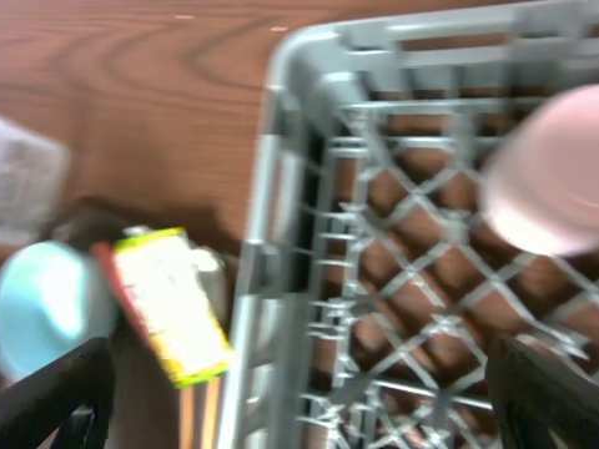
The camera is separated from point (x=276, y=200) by 24.7 cm.
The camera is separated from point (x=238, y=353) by 22.7 cm.
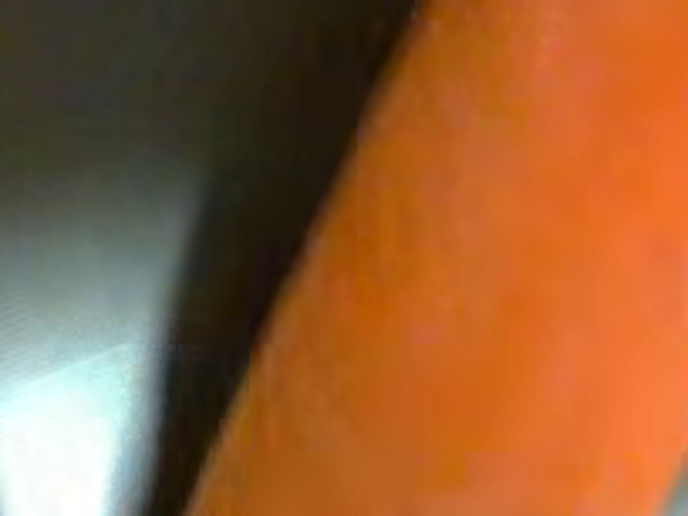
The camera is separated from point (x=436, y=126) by 6.6 cm.
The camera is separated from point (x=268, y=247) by 7.7 cm.
